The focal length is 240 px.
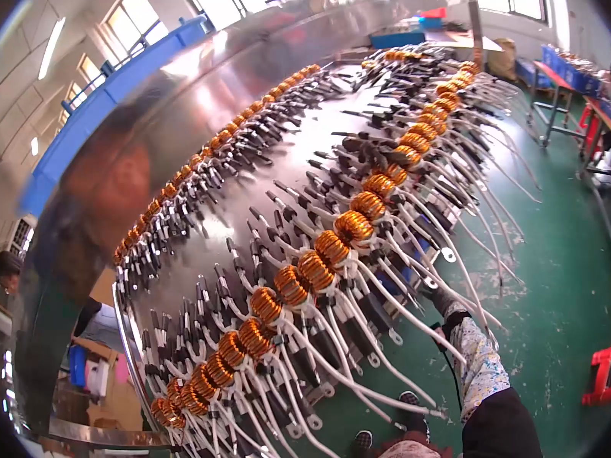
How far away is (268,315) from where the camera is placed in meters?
0.362

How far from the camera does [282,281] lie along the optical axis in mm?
373

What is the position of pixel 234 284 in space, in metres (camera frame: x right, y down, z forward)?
(-0.159, 0.126, 0.502)

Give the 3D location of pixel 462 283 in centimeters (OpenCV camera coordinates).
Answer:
(86.8, 30.3, 106.8)

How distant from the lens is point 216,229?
2.238ft

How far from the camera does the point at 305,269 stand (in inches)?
14.83

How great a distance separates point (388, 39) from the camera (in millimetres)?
1449

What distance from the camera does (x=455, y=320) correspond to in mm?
408

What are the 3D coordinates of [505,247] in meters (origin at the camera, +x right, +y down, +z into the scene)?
(1.279, 0.118, 1.092)

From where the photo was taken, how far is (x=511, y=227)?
107.3cm

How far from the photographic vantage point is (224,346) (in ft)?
1.136

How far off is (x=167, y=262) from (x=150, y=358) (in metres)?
0.329

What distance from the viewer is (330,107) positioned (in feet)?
2.670
